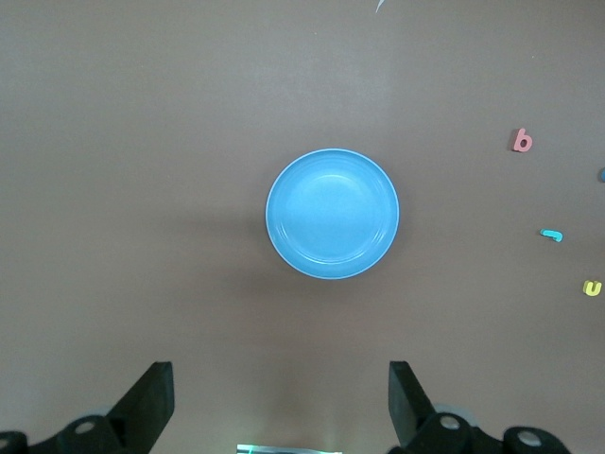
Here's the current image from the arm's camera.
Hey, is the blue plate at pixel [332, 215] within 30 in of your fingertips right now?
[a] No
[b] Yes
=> [b]
